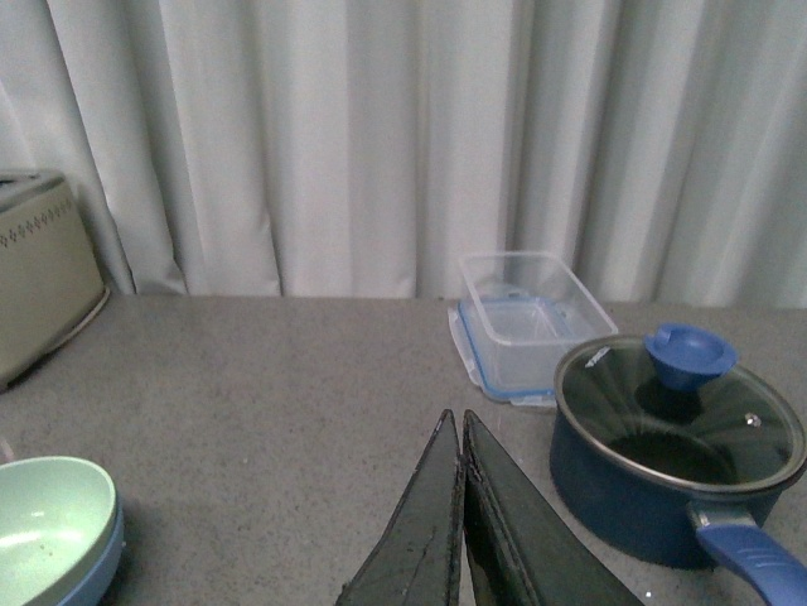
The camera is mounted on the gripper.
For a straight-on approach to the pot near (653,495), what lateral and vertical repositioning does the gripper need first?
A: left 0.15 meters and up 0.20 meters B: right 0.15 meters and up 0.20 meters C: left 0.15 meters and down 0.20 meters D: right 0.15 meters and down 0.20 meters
D
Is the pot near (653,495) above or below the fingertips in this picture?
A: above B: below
B
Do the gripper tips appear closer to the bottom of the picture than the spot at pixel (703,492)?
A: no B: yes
A
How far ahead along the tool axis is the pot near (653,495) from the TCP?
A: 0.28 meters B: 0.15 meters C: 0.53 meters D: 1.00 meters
B
